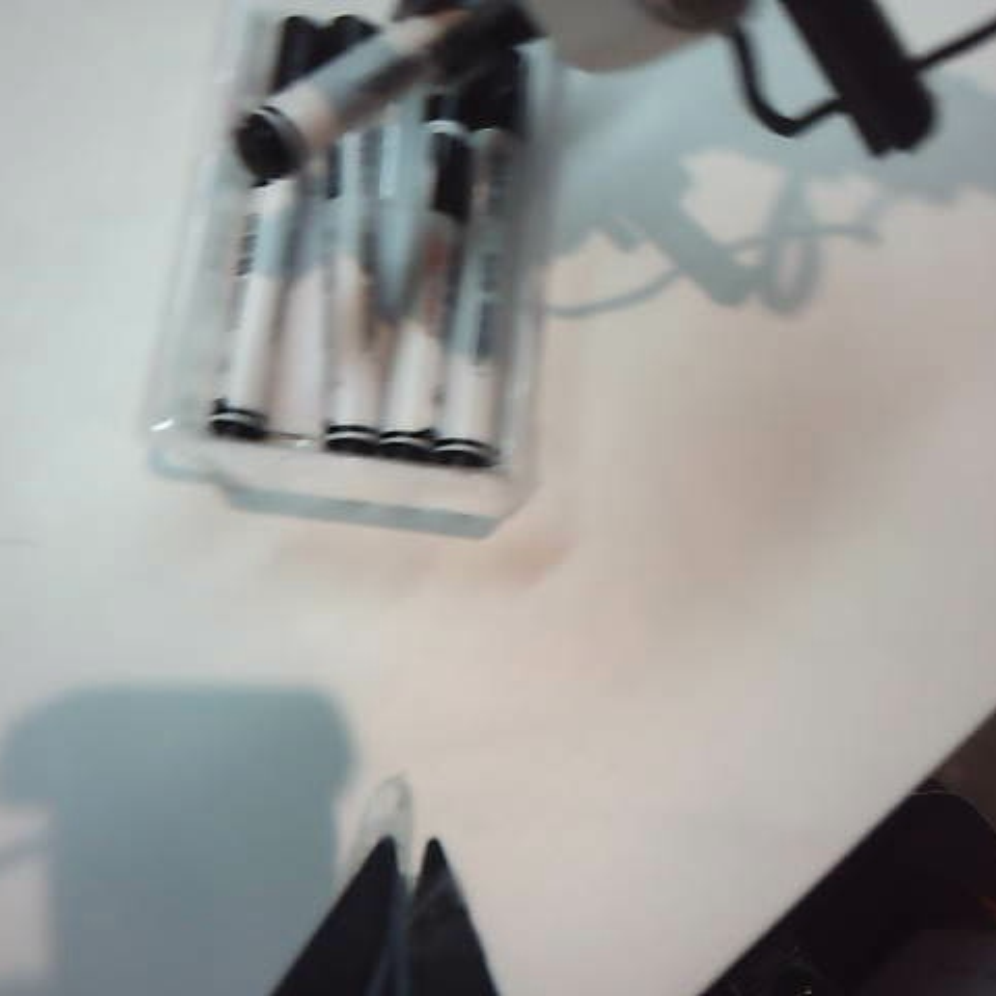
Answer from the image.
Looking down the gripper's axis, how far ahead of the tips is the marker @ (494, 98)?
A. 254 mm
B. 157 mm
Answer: A
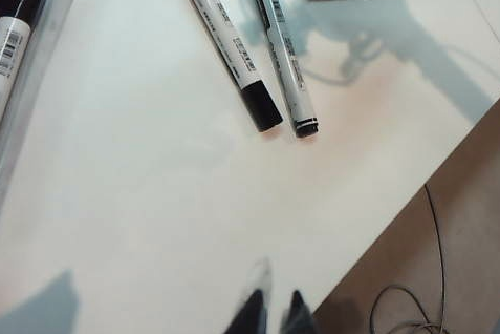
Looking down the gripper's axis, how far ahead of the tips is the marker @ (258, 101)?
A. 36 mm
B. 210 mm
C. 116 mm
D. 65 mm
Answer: B
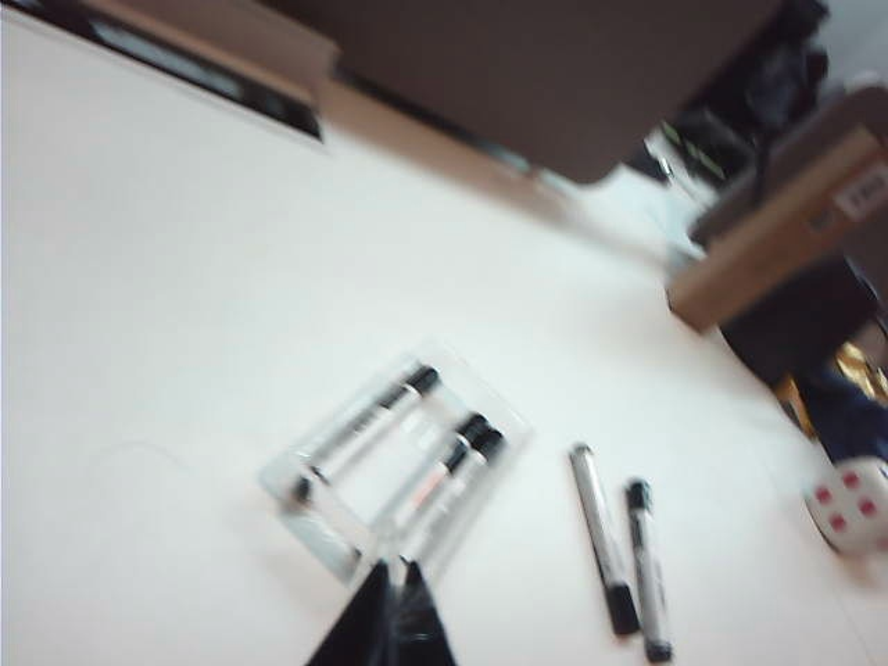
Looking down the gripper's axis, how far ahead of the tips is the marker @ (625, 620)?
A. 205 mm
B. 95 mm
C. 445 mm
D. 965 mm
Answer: A
